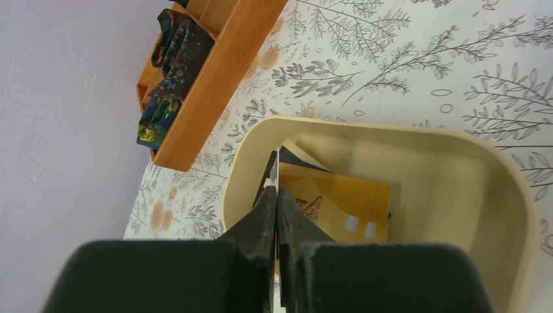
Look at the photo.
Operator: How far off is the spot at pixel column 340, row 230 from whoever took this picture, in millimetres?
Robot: 168 millimetres from the camera.
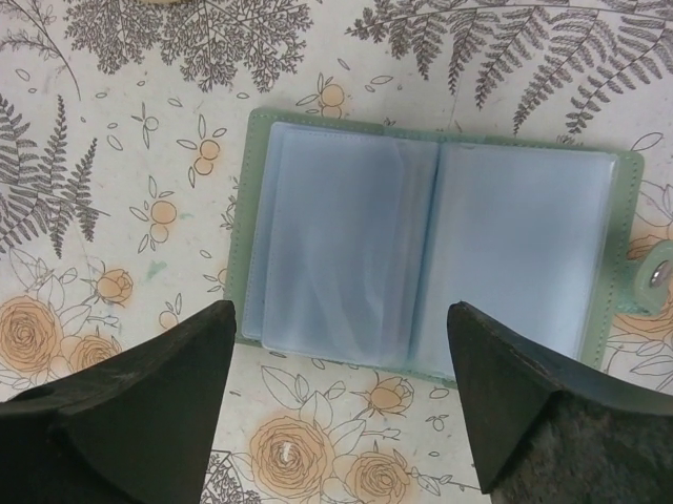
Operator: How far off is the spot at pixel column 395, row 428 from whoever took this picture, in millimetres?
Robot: 199 millimetres from the camera.
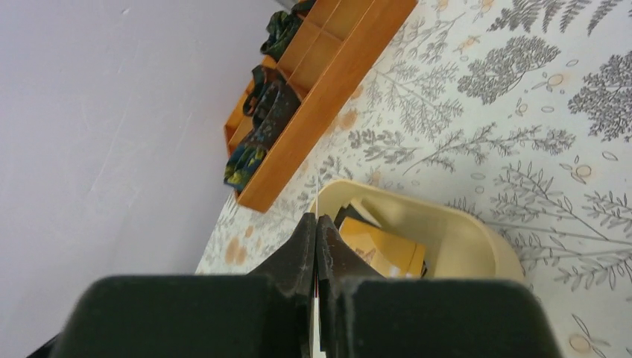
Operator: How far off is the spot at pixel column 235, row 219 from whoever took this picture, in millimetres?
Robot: 559 millimetres from the camera.
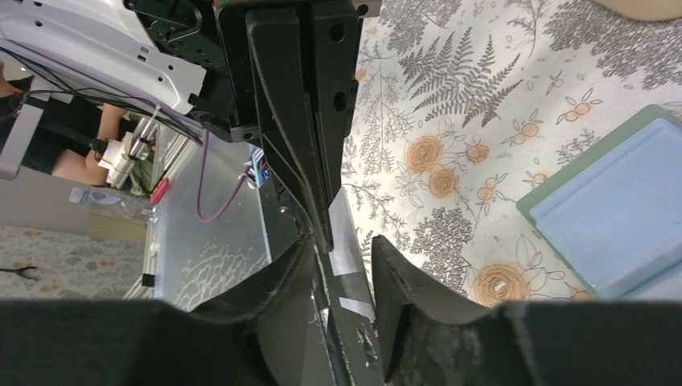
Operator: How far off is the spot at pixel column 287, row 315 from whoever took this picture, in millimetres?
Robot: 74 millimetres from the camera.
